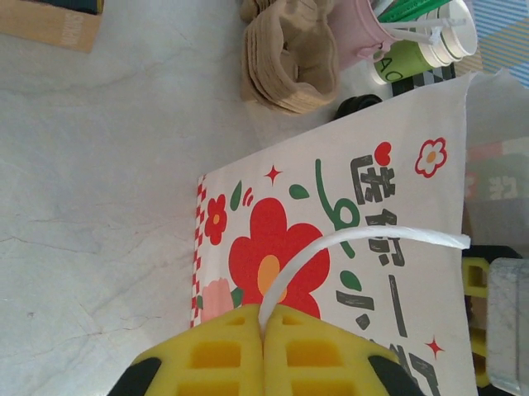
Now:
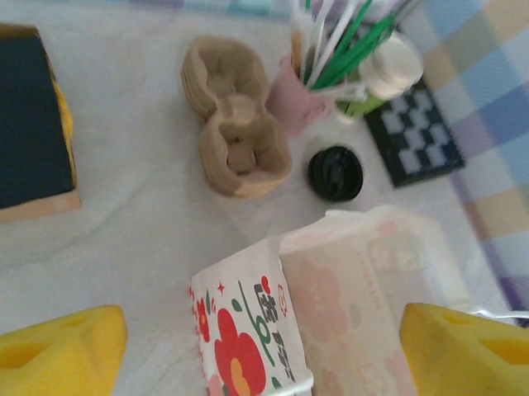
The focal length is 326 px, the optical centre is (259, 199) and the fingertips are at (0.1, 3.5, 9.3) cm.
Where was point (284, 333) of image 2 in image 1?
[408, 206]
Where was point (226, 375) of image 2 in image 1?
[244, 277]
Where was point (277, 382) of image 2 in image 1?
[351, 276]
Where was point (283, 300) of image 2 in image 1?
[435, 156]
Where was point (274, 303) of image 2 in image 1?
[391, 175]
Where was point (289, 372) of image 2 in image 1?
[393, 256]
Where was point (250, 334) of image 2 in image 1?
[315, 223]
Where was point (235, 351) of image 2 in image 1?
[275, 247]
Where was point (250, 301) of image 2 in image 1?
[331, 183]
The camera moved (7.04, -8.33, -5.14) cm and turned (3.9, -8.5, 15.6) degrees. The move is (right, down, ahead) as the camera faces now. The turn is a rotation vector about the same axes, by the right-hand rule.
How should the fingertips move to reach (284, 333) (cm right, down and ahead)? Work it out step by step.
In image 1: (408, 206)
Lens distortion: small
Corrected for the turn = (408, 206) rotated by (-3.9, 8.5, -15.6) degrees = (470, 179)
Disparity in x = 470 - 284 = 186 px
Pixels from centre = 470 - 259 = 211 px
Depth = (focal length * move right - pixels from centre * move ahead) / disparity = (326 * 7.04 - 211 * (-5.14)) / 186 = (2295.04 - (-1084.54)) / 186 = 3379.58 / 186 = 18.2 cm
Right of the camera = (x - centre x) * depth / focal length = (284 - 259) * 18.2 / 326 = 1.4 cm
Down from the camera = (y - centre y) * depth / focal length = (333 - 199) * 18.2 / 326 = 7.5 cm
From the fingertips = (right, down, depth) - fingertips = (1.4, 7.5, 18.2) - (0.1, 3.5, 9.3) = (1.3, 4.0, 8.9) cm
Would the fingertips close on that exact spot? no
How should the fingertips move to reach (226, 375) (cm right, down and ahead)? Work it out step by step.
In image 1: (244, 277)
Lens distortion: small
Corrected for the turn = (244, 277) rotated by (-3.9, 8.5, -15.6) degrees = (317, 296)
Disparity in x = 317 - 226 = 91 px
Pixels from centre = 317 - 259 = 58 px
Depth = (focal length * move right - pixels from centre * move ahead) / disparity = (326 * 7.04 - 58 * (-5.14)) / 91 = (2295.04 - (-298.12)) / 91 = 2593.16 / 91 = 28.5 cm
Right of the camera ~ -3.0 cm
Down from the camera ~ 15.6 cm
From the fingertips = (right, down, depth) - fingertips = (-3.0, 15.6, 28.5) - (0.1, 3.5, 9.3) = (-3.1, 12.1, 19.2) cm
Would the fingertips close on that exact spot? no
